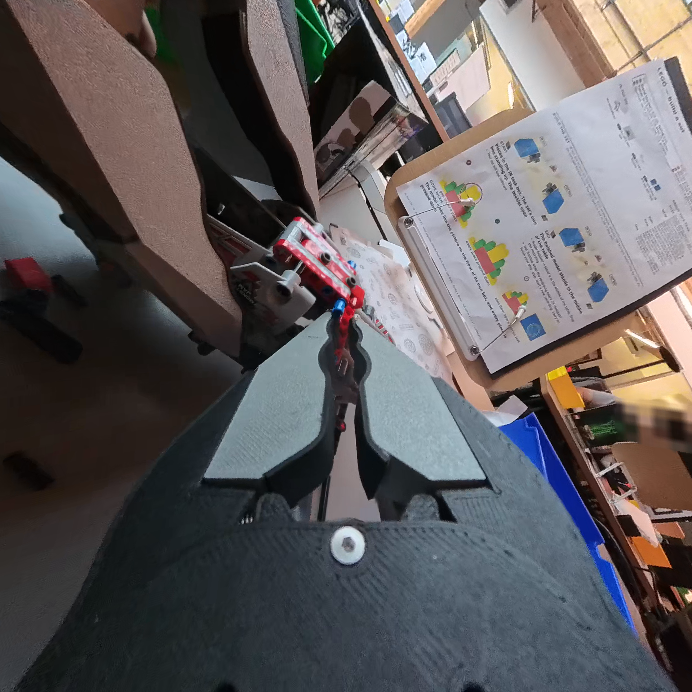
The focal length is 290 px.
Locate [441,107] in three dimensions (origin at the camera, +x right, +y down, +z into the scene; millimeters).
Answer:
(772, -1930, 2350)

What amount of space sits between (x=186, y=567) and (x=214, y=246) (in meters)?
0.083

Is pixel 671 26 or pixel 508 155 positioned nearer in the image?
pixel 508 155

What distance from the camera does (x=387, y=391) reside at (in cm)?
8.9

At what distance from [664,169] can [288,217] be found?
57.2cm

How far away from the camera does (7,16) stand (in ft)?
0.155

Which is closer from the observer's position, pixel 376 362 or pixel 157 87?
pixel 157 87

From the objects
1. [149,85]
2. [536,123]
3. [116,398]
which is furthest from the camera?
[536,123]

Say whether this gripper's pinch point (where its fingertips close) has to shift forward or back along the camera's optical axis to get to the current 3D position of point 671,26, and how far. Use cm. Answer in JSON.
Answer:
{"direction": "forward", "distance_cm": 411.7}

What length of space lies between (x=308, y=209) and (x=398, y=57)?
2365 millimetres

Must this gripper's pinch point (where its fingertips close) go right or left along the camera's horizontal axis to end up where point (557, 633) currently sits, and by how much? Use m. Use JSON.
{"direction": "right", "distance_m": 0.030}

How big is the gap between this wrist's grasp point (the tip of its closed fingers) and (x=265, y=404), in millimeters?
79

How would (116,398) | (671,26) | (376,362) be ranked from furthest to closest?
(671,26) → (116,398) → (376,362)

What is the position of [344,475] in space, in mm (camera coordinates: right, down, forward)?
(-2, 99, 221)

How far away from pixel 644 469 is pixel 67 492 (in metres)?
2.128

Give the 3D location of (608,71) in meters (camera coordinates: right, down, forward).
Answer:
(4.290, -4.478, 4.737)

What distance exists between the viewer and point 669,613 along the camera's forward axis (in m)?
0.504

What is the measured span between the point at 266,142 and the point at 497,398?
223.0cm

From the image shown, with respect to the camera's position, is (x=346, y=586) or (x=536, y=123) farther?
(x=536, y=123)

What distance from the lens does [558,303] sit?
392 millimetres

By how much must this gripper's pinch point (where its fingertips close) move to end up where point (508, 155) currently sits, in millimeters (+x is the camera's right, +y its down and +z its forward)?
(216, -240, 234)

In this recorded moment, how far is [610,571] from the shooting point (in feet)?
1.166

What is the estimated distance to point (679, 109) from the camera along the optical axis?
1.358ft

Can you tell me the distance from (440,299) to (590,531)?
376 mm

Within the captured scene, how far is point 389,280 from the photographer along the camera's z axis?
0.407 m

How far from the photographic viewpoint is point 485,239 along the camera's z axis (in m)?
0.393

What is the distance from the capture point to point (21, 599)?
0.307ft
